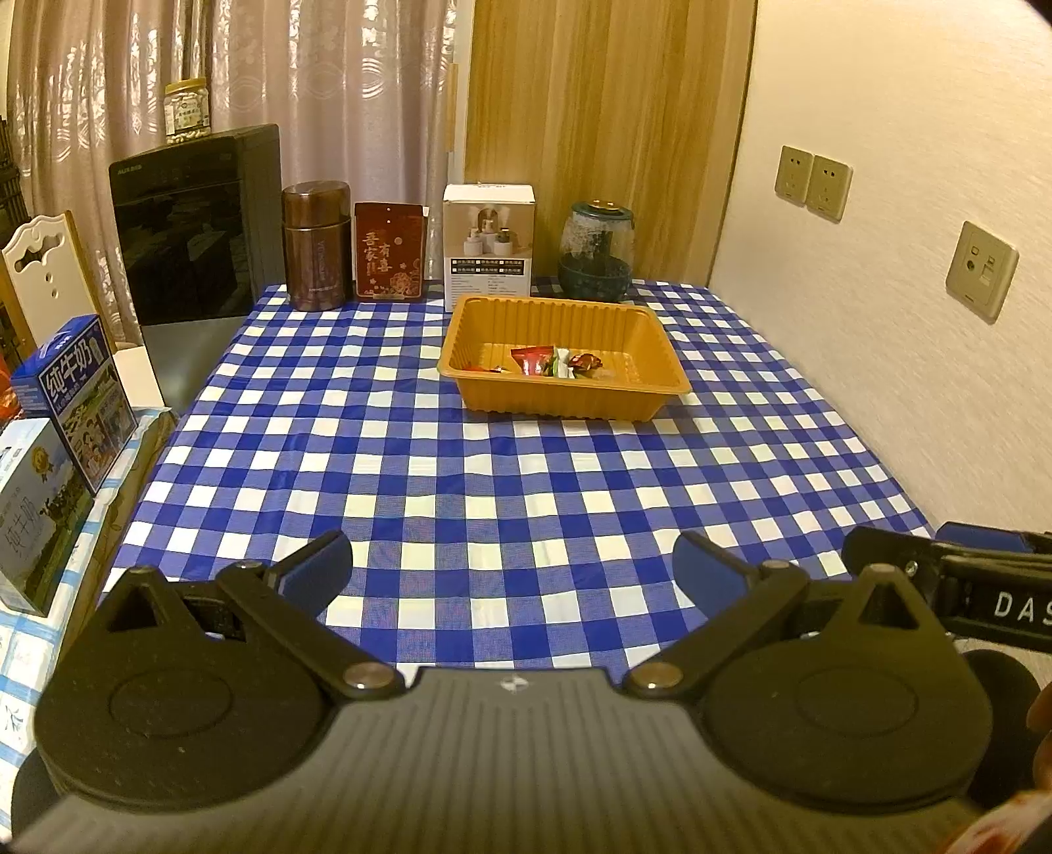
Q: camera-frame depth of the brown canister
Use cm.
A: 65.1 centimeters
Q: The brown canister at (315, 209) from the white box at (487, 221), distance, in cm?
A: 26.2 centimeters
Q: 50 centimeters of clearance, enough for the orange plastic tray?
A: Yes
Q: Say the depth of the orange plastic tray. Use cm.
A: 52.7 centimeters
